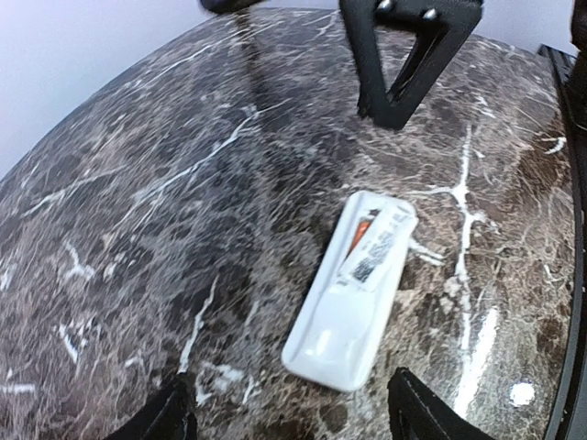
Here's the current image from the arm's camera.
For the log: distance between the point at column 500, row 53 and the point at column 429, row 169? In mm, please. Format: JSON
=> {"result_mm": 336}
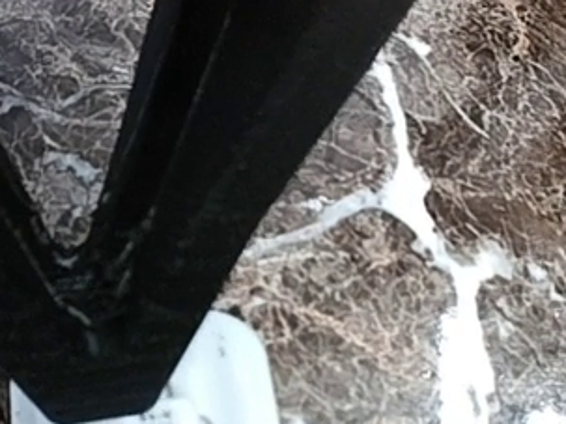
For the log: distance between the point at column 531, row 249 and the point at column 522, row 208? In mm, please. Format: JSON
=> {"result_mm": 12}
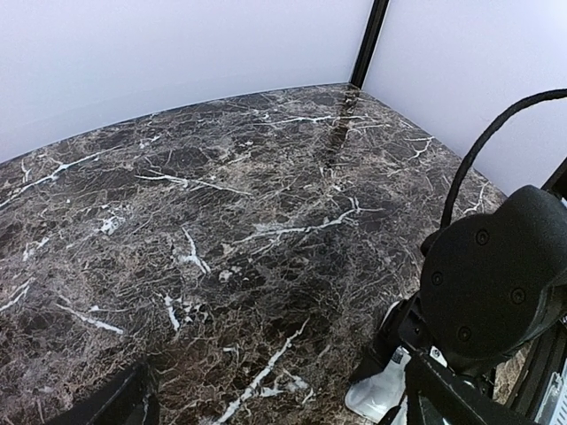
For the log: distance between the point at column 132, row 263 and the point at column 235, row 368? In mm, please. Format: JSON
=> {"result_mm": 159}
